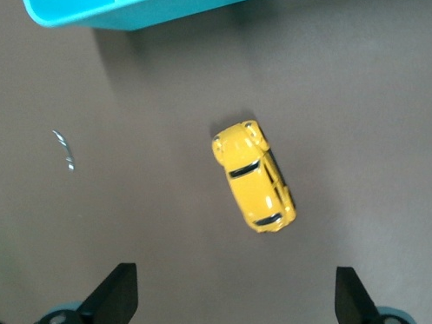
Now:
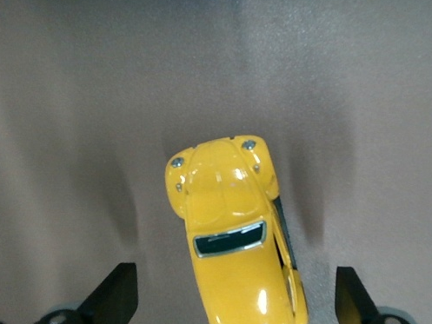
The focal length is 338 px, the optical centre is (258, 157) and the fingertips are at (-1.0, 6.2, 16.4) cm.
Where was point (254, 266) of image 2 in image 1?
[257, 182]
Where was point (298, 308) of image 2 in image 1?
[285, 204]
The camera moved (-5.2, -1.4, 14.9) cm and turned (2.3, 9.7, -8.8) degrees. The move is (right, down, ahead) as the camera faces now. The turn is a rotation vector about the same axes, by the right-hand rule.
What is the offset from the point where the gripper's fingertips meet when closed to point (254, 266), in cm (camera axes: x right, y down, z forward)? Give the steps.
Same point in image 1: (257, 182)
Lens distortion: small
Corrected for the turn = (257, 182) rotated by (-2.3, -9.7, 8.8) degrees = (194, 191)
Shift in y = 191 - 266 = -75 px
Pixels from centre = 191 - 157 = 34 px
Depth = (focal length * move down - pixels from centre * move ahead) / shift = (338 * (-1.4) - 34 * 14.9) / (-75) = (-473.2 - 506.6) / (-75) = -979.8 / (-75) = 13.1 cm
Right of the camera = (x - centre x) * depth / focal length = (254 - 258) * 13.1 / 338 = -0.2 cm
Down from the camera = (y - centre y) * depth / focal length = (266 - 157) * 13.1 / 338 = 4.2 cm
From the fingertips = (right, down, depth) - fingertips = (-0.2, 4.2, 13.1) - (-1.0, 6.2, 16.4) = (0.8, -2.0, -3.3) cm
If I closed now, would that point be between the fingertips? no
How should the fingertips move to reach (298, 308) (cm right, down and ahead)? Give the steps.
Same point in image 1: (285, 204)
Lens distortion: small
Corrected for the turn = (285, 204) rotated by (-2.3, -9.7, 8.8) degrees = (219, 217)
Shift in y = 217 - 308 = -91 px
Pixels from centre = 217 - 157 = 60 px
Depth = (focal length * move down - pixels from centre * move ahead) / shift = (338 * (-1.4) - 60 * 14.9) / (-91) = (-473.2 - 894) / (-91) = -1367.2 / (-91) = 15.0 cm
Right of the camera = (x - centre x) * depth / focal length = (298 - 258) * 15.0 / 338 = 1.8 cm
Down from the camera = (y - centre y) * depth / focal length = (308 - 157) * 15.0 / 338 = 6.7 cm
From the fingertips = (right, down, depth) - fingertips = (1.8, 6.7, 15.0) - (-1.0, 6.2, 16.4) = (2.8, 0.5, -1.4) cm
If I closed now, would that point be between the fingertips? maybe
